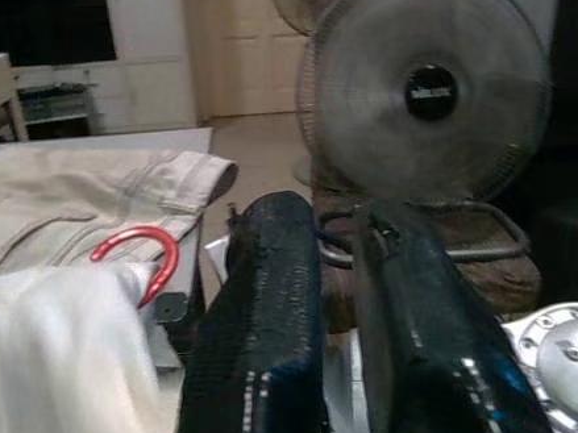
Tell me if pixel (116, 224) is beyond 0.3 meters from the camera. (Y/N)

Y

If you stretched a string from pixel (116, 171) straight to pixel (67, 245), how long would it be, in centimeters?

approximately 13.2 centimeters

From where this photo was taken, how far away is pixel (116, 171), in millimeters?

approximately 634 millimeters

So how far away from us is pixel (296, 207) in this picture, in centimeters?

approximately 8.7 centimeters

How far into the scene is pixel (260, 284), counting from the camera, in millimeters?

approximately 70 millimeters

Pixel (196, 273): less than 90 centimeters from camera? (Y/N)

Y

